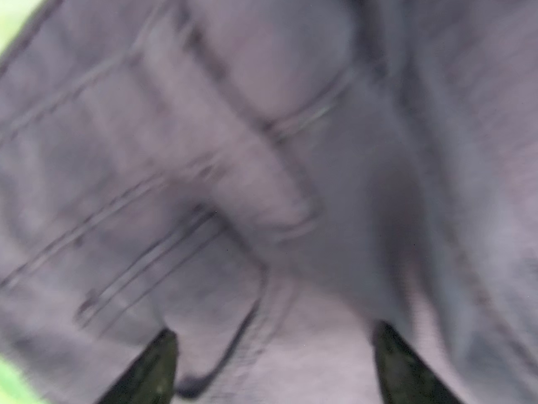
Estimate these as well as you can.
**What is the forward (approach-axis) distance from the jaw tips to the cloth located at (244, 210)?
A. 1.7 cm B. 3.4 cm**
A

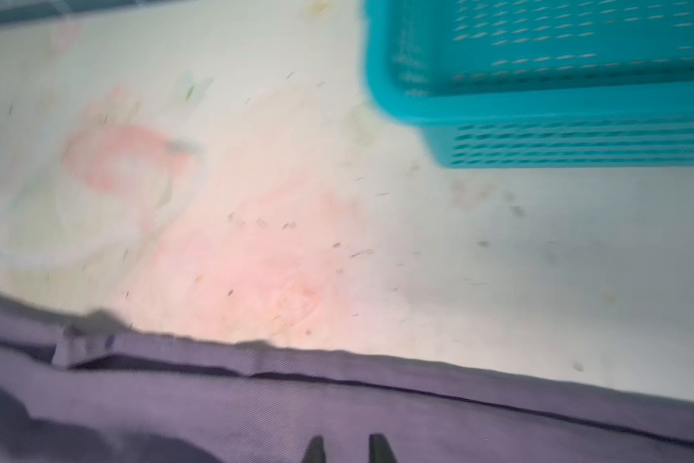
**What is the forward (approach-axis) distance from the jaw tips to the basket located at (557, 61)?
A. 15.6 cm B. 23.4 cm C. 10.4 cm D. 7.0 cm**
B

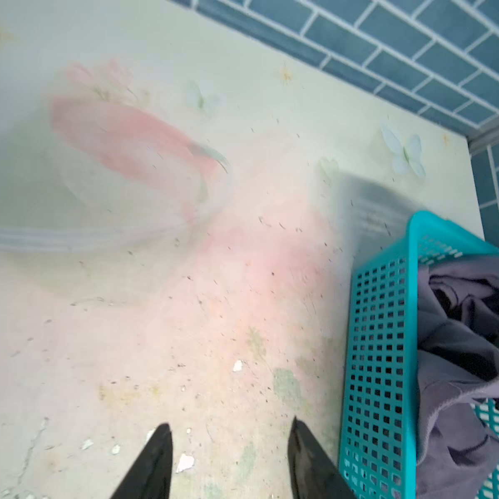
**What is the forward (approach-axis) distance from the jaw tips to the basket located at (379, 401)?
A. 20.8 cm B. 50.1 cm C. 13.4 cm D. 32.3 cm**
C

